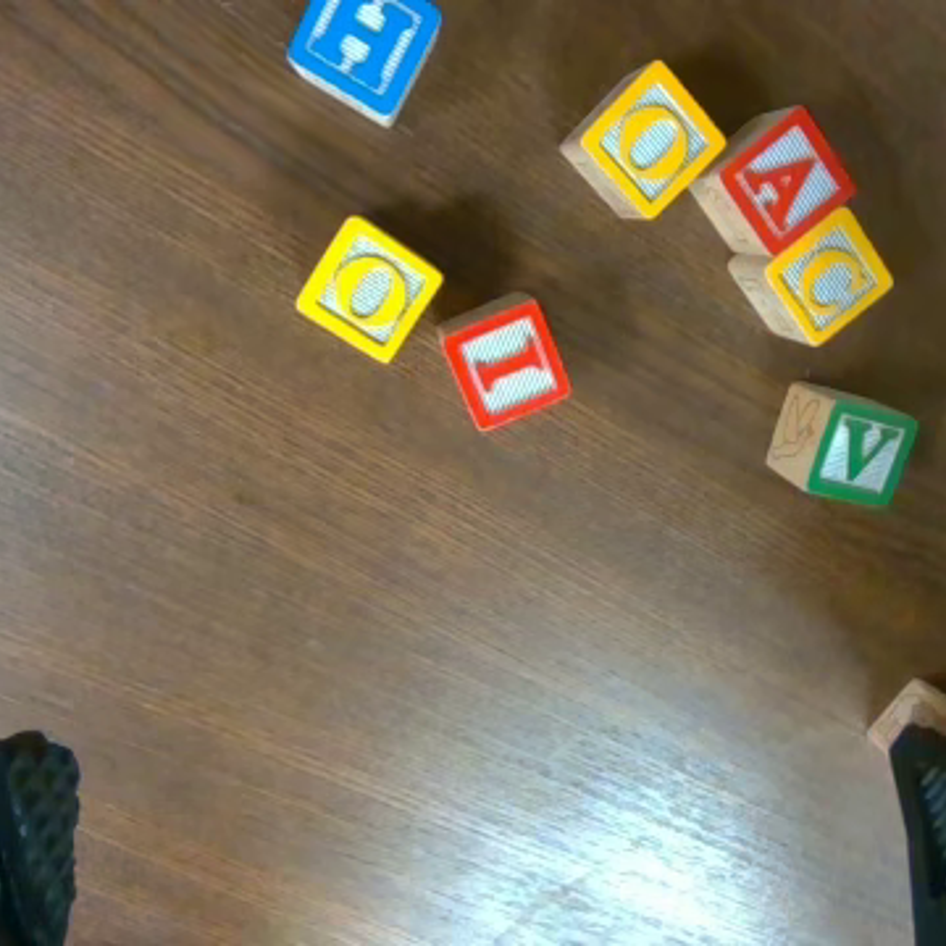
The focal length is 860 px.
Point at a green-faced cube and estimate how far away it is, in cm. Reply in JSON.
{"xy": [842, 445], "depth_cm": 26.3}
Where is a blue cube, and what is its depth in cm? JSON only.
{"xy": [363, 43], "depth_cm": 21.7}
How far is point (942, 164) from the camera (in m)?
0.272
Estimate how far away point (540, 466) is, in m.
0.287
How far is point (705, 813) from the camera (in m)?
0.336
